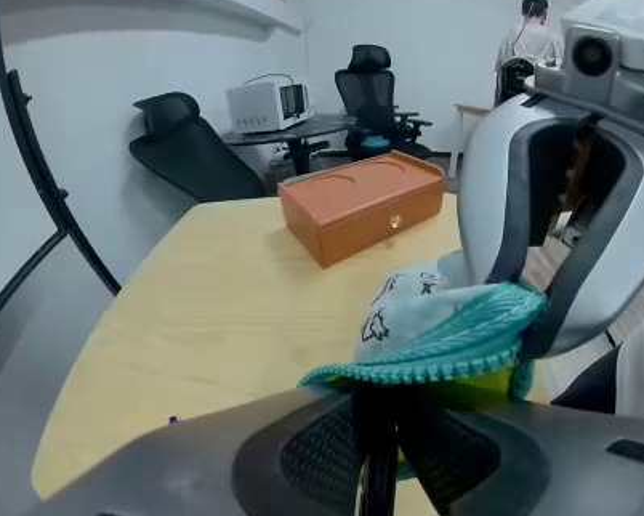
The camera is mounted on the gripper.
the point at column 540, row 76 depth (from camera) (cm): 8.1
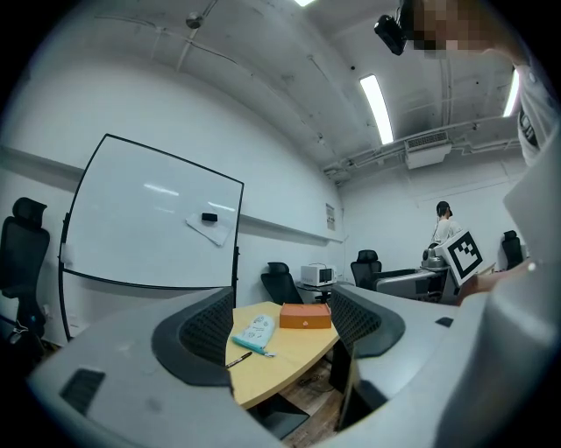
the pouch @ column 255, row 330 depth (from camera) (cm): 43.7
